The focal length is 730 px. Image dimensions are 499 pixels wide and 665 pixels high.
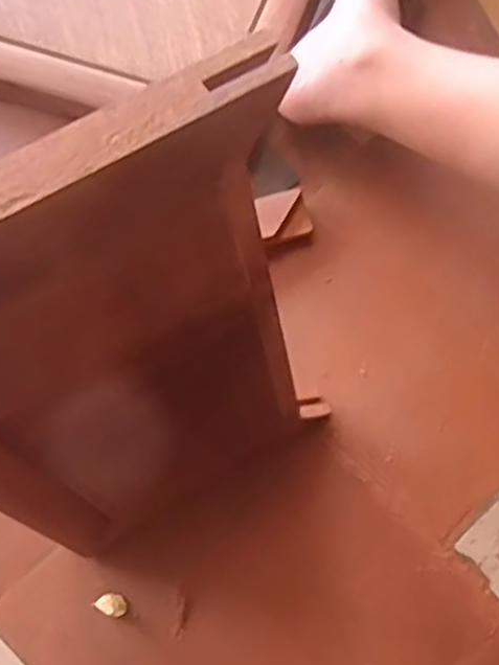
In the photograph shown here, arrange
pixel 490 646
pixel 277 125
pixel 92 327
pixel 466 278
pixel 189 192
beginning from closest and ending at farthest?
pixel 189 192 < pixel 92 327 < pixel 490 646 < pixel 466 278 < pixel 277 125

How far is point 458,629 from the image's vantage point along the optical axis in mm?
564

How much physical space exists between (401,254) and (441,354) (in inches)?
4.02

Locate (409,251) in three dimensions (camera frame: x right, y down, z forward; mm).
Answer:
(145, -72, 655)

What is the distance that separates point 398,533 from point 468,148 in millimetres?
313

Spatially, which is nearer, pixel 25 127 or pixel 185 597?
pixel 185 597

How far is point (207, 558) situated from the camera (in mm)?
584

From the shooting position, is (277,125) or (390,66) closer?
(390,66)

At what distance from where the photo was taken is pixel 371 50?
0.595 meters

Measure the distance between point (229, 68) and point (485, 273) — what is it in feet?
1.266

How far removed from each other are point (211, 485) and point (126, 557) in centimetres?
8.9

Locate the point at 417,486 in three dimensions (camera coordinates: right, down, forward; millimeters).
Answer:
(143, 131, 598)

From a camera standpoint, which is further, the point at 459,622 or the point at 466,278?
the point at 466,278

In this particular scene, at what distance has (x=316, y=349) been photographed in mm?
632

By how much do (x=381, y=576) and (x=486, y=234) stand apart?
306 millimetres

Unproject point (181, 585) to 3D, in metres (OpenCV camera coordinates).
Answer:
(-0.055, 0.205, 0.578)

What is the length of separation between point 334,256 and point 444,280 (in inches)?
4.02

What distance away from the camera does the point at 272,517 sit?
594 mm

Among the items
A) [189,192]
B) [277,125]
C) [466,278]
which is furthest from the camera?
[277,125]

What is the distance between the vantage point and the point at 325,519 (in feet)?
1.947

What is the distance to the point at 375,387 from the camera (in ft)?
2.032

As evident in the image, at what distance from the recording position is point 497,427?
23.67 inches

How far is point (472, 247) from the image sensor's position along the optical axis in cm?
63.3
